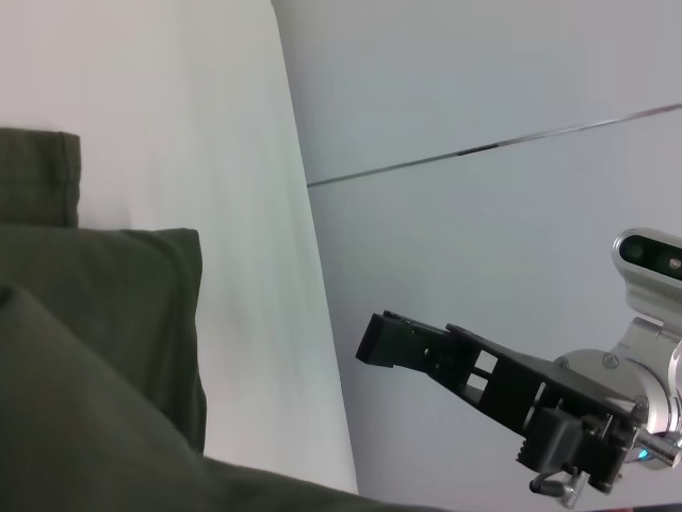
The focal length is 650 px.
* **the pale wall @ column 480, row 75 distance from lens:** 64.4 centimetres
* **Euclidean the pale wall @ column 480, row 75–pixel column 269, row 432:** 40.7 centimetres
* **lens-to-pixel column 269, row 432 distance:** 44.7 centimetres
* **measured distance pixel column 185, row 370 to pixel column 253, row 256:** 18.4 centimetres
* **pixel column 279, row 410 depth:** 47.6 centimetres
* **pixel column 315, row 402 range from camera:** 56.6 centimetres
* **shallower of pixel column 650, row 150 and pixel column 253, row 256:** pixel column 253, row 256
* **distant one of pixel column 255, row 21, pixel column 185, row 370:** pixel column 255, row 21
